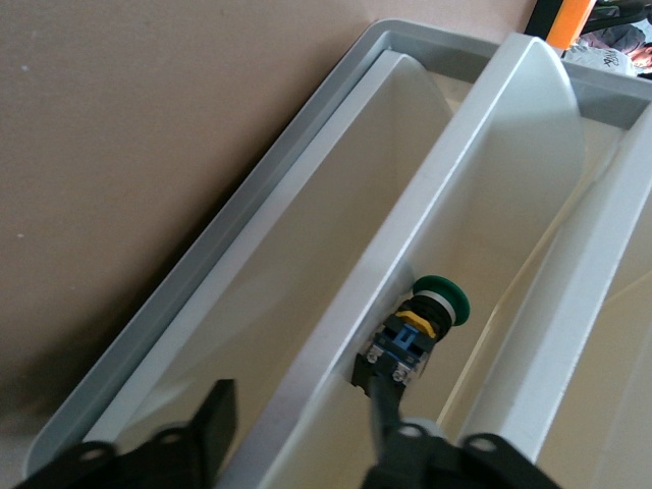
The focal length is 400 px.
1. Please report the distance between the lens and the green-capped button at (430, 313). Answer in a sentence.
The green-capped button at (430, 313) sits 0.214 metres from the camera.
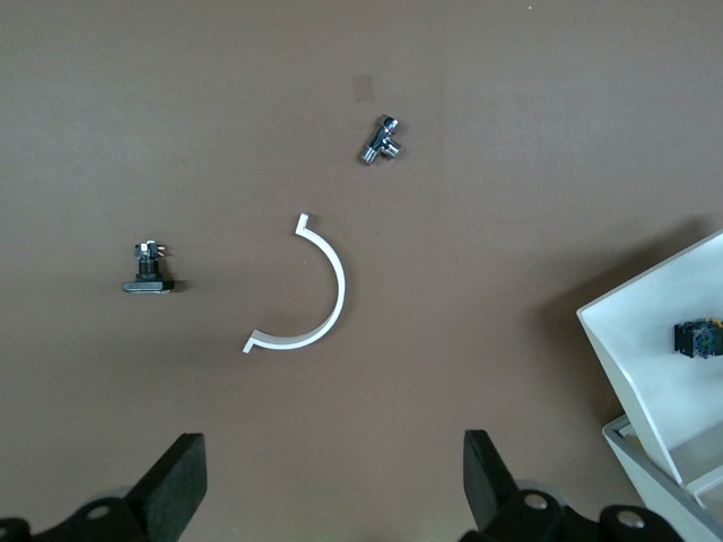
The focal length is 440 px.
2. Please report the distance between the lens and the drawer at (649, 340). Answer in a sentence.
The drawer at (649, 340) sits 0.547 metres from the camera.
